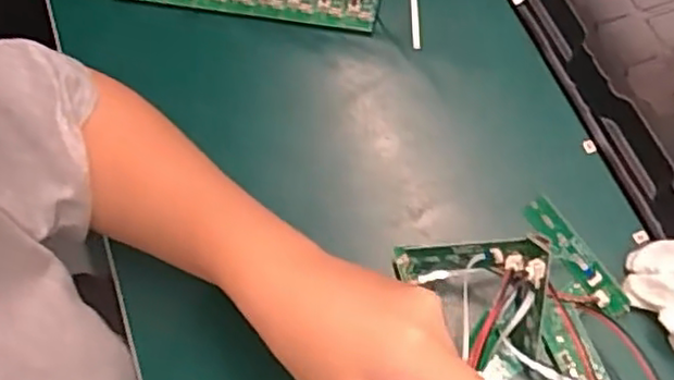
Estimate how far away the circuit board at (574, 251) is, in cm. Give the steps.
Opposite edges: (527, 205), (620, 317)
True size ≈ 8.7 cm
Size in the image = √((620 - 527)² + (317 - 205)²) = 146 px
Focal length ≈ 720 px
Distance = focal length · true size / size in the image = 720 · 8.7 / 146 = 42.9 cm
